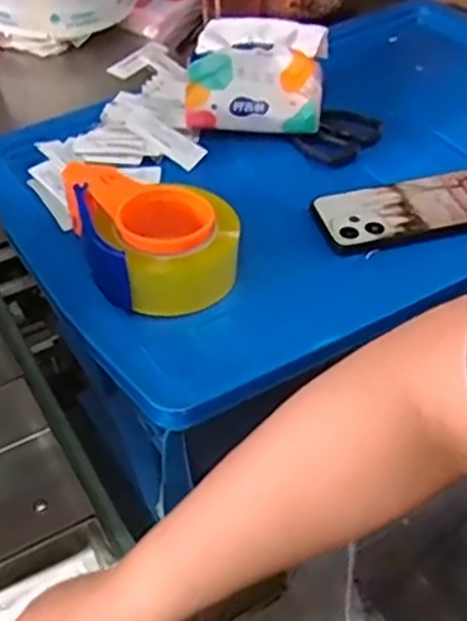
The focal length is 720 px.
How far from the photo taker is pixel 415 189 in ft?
2.326

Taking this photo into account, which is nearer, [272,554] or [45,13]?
[272,554]

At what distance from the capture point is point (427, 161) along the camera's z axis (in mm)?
769

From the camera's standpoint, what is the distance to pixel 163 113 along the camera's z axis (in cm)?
79.7

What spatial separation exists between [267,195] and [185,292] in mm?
182

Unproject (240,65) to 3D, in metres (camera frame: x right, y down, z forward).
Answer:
(0.006, -0.252, 0.764)

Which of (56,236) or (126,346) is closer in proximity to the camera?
(126,346)

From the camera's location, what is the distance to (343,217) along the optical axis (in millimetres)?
678

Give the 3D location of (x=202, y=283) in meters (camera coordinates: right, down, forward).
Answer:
(-0.026, -0.022, 0.597)

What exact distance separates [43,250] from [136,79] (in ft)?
1.344

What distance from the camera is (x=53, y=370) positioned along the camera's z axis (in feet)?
2.944

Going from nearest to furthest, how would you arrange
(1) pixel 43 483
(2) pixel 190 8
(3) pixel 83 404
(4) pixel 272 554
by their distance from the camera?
1. (4) pixel 272 554
2. (1) pixel 43 483
3. (3) pixel 83 404
4. (2) pixel 190 8

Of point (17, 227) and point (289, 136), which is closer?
point (17, 227)

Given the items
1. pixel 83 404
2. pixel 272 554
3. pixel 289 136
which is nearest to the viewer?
pixel 272 554

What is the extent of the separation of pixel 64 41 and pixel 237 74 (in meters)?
0.332

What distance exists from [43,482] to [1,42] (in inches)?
25.82

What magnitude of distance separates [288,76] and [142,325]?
0.347 metres

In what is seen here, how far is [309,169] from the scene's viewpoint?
2.486 feet

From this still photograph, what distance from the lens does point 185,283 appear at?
58.8cm

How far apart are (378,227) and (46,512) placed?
15.37 inches

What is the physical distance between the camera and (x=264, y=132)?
2.553 ft

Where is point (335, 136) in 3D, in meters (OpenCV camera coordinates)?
(0.108, -0.184, 0.784)

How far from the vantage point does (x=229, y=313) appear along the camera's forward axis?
1.957ft
